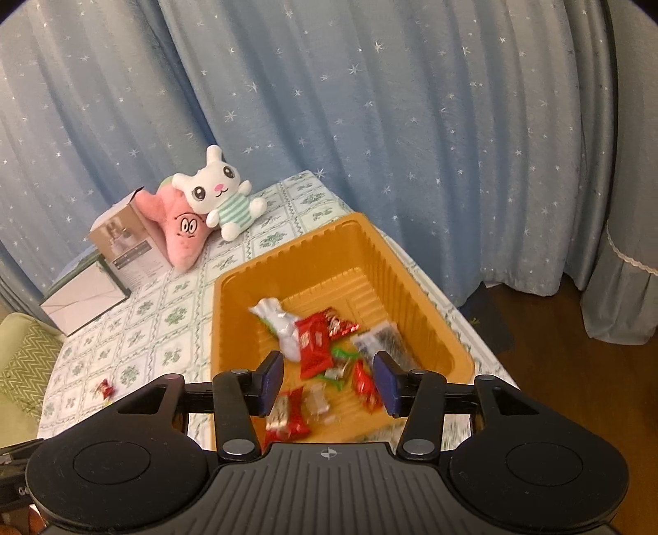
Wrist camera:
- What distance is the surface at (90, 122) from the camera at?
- From where the picture was taken, the surface at (90, 122) is about 60.4cm away.
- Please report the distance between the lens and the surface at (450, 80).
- From where the picture was taken, the surface at (450, 80) is about 63.9cm away.
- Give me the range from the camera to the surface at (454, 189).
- The distance between the lens and the surface at (454, 189) is 85.6cm.
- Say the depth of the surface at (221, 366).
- From the viewpoint of this photo, the surface at (221, 366) is 28.6cm away.
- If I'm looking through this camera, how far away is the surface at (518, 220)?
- The range from the camera to the surface at (518, 220) is 92.2cm.
